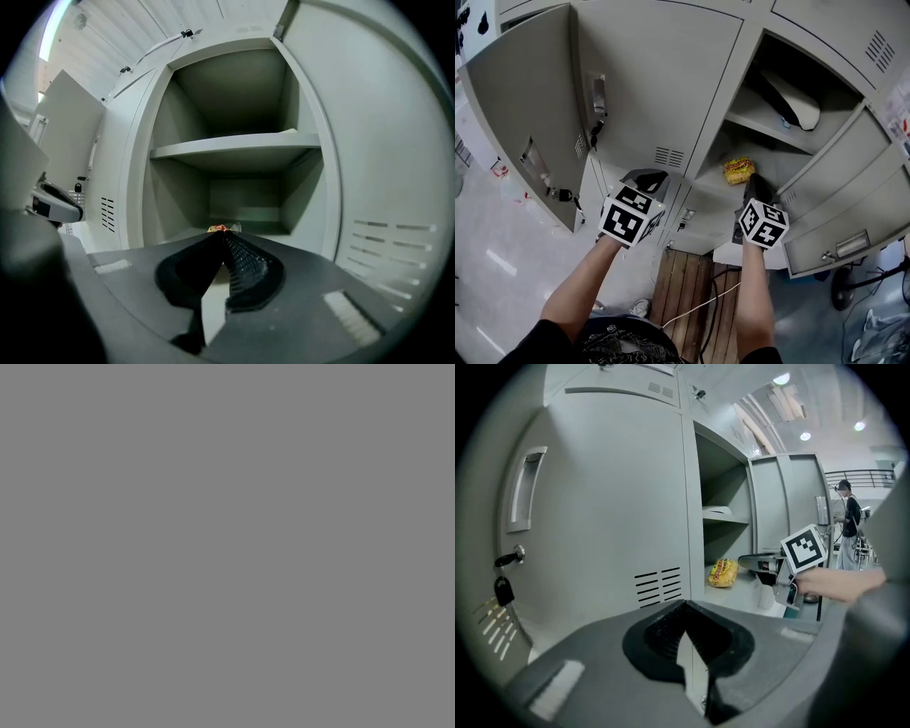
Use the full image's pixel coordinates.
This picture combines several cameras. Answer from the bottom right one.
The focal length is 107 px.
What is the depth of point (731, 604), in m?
0.236
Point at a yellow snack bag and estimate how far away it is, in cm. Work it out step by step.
Location: (723, 573)
Opposite edges: (709, 573), (737, 573)
Size in the image = 737 - 709 = 28 px
Real size ≈ 7.8 cm
Distance = focal length × real size / size in the image = 107 × 7.8 / 28 = 29.8 cm
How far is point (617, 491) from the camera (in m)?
0.103
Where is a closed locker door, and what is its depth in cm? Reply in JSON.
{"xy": [619, 506], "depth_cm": 10.7}
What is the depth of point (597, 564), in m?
0.097
